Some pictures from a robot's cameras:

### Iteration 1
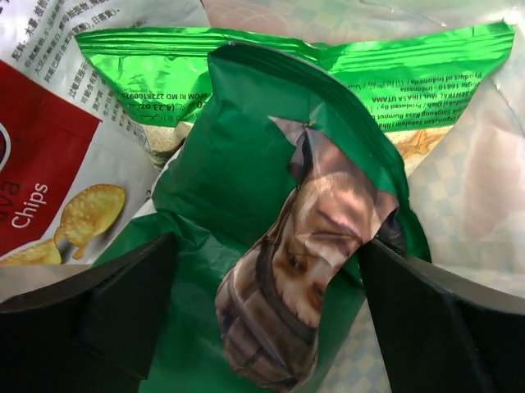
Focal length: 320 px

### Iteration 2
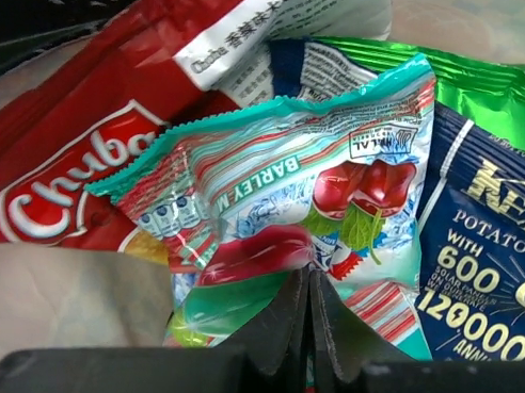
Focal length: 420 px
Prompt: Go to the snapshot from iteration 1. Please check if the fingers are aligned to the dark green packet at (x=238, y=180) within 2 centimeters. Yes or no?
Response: No

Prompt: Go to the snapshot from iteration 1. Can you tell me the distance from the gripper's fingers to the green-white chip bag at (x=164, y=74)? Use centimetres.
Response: Around 8.5 centimeters

